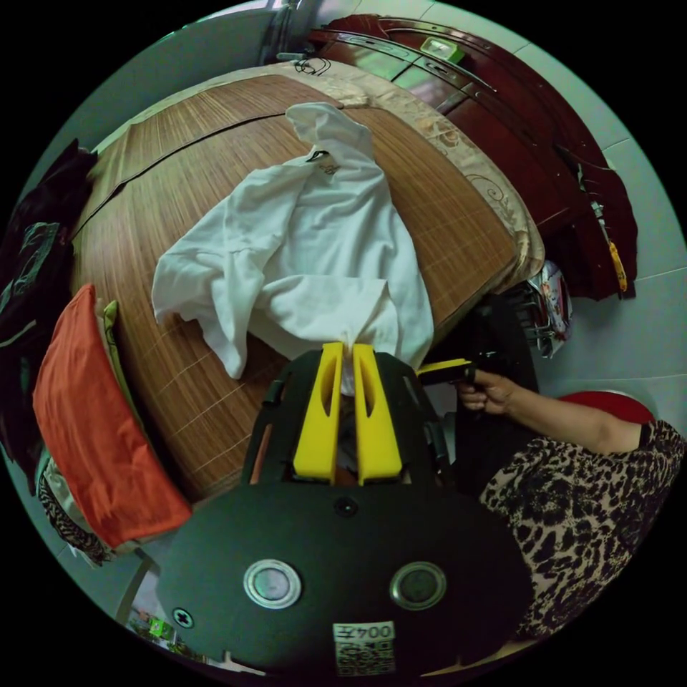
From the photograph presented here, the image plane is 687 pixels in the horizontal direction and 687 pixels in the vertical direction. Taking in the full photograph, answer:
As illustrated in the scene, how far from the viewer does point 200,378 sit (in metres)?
0.33

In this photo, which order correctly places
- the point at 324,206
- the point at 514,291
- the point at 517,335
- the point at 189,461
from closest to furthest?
the point at 189,461
the point at 324,206
the point at 517,335
the point at 514,291

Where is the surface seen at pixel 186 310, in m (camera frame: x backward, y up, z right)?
(-0.303, 0.073, -0.297)

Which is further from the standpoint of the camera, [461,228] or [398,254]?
[461,228]

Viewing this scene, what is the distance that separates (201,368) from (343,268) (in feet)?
1.15

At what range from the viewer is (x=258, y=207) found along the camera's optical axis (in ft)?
1.13

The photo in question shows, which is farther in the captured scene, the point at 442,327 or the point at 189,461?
the point at 442,327

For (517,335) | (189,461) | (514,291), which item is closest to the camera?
(189,461)

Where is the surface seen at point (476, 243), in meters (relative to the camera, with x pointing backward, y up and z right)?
(-0.549, 0.364, 0.449)

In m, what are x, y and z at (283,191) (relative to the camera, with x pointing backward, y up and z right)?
(-0.361, 0.359, -0.140)

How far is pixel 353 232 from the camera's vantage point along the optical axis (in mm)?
410

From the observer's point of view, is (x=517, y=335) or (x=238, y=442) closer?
(x=238, y=442)

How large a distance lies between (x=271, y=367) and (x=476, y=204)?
3.074ft

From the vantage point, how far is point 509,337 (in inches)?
19.76

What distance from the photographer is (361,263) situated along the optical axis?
421 millimetres

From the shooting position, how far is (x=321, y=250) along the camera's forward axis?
0.40 m

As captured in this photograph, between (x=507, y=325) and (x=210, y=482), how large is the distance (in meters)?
0.90

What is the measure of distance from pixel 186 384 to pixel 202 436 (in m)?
0.11

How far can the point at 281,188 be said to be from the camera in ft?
1.17

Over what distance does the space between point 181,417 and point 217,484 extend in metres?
0.16

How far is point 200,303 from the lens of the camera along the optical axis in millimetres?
303

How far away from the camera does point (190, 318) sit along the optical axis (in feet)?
1.05

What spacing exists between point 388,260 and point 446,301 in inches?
7.51
